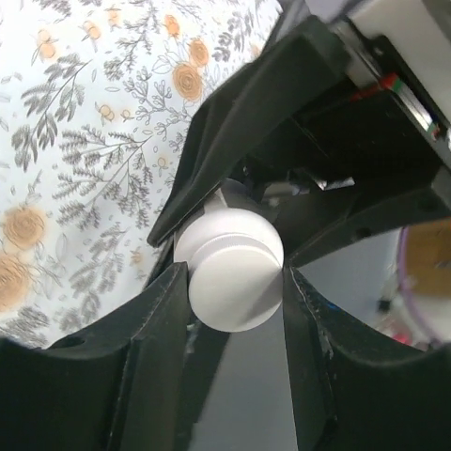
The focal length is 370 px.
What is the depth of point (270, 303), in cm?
15.0
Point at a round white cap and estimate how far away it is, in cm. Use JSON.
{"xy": [231, 248], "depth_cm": 13.9}
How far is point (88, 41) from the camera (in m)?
0.307
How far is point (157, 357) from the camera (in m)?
0.084
